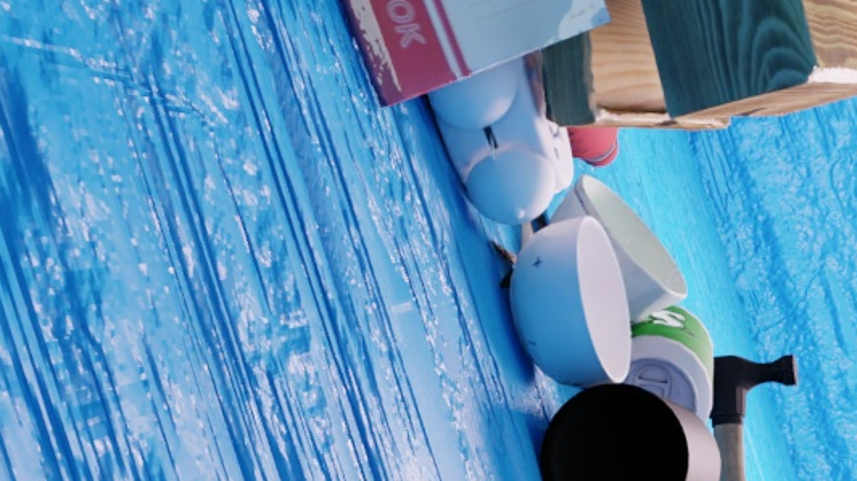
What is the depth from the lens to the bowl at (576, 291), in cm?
91.1
